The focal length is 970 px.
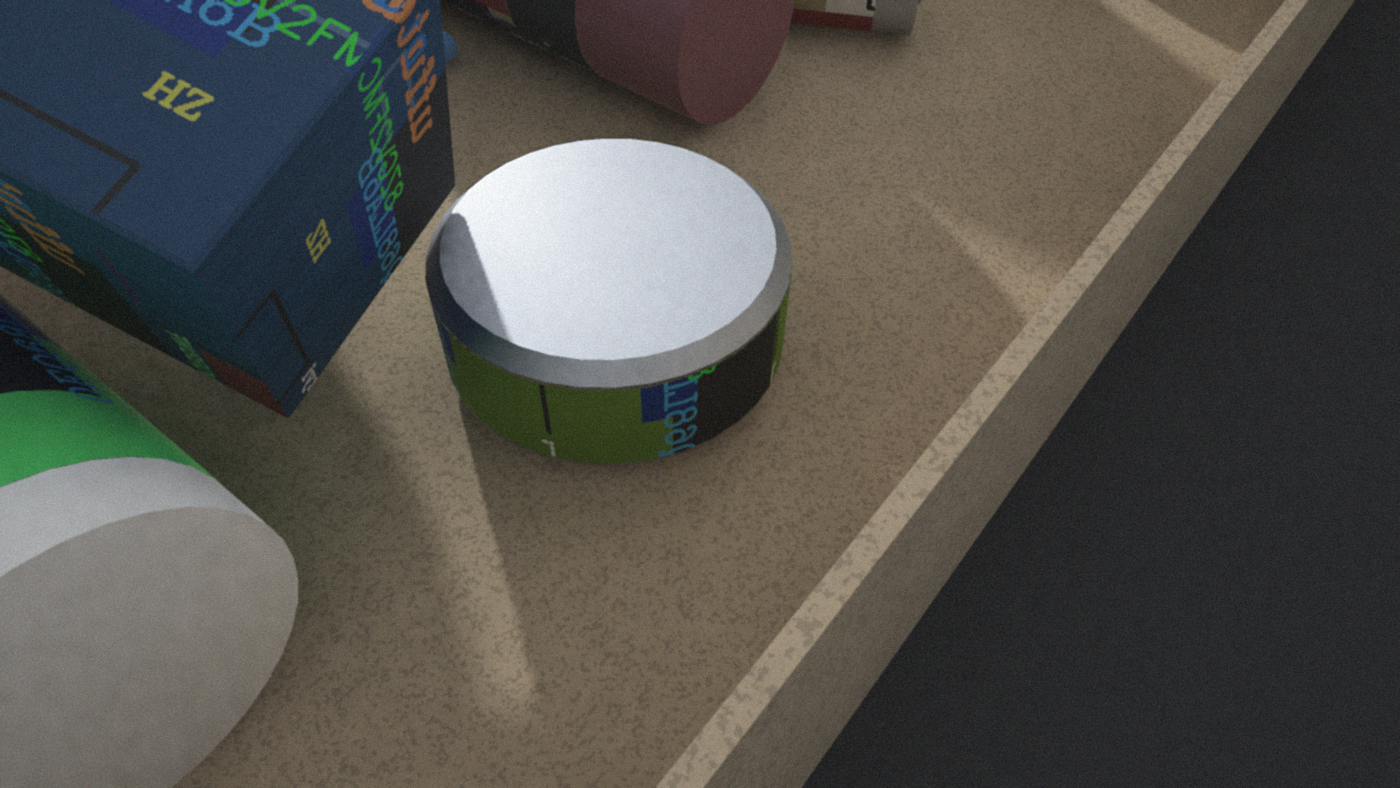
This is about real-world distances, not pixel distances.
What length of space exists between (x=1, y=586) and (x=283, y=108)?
79 mm

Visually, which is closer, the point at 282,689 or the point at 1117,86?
the point at 282,689

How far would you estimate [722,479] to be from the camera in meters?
0.224

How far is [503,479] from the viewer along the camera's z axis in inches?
8.76

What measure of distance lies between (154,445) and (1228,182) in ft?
0.992

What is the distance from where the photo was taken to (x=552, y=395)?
0.204m

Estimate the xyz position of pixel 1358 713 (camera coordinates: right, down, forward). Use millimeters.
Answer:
(130, 63, 193)

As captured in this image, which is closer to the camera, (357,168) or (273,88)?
(273,88)

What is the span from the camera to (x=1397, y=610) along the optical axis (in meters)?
0.208

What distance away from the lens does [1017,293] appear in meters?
0.266

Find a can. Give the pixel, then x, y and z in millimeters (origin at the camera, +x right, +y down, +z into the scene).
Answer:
(610,300), at (-19, -20, 211)

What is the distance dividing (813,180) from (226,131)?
0.184m

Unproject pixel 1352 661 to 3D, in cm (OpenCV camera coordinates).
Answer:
(13.4, 5.5, 20.0)

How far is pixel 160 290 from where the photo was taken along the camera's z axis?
160 mm

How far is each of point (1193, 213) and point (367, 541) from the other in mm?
225

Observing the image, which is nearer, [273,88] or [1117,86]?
[273,88]

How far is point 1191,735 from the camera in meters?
0.190

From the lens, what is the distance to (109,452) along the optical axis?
15.1cm
